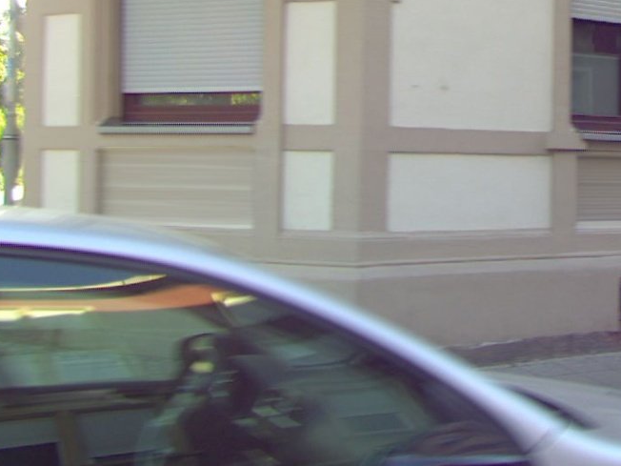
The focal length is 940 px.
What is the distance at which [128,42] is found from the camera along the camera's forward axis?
717 cm

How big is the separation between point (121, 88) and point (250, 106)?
1235 mm

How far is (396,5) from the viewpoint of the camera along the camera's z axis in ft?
20.1

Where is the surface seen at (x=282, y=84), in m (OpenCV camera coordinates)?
(-0.18, -0.96, 6.35)

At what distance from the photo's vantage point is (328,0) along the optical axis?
6.14m

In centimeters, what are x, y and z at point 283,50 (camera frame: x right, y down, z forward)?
(-17, -118, 632)

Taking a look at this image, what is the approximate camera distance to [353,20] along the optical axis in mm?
6032

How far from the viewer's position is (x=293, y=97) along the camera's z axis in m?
6.32

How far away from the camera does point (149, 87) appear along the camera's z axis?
24.1 ft

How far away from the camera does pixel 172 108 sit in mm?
6999

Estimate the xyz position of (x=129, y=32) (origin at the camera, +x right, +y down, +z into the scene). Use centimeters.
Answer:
(-130, -142, 715)

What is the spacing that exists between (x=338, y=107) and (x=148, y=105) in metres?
1.68

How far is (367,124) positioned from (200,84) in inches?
59.7

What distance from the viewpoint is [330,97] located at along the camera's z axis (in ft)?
20.2

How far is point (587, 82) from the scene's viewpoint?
2159cm

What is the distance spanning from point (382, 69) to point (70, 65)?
2384mm
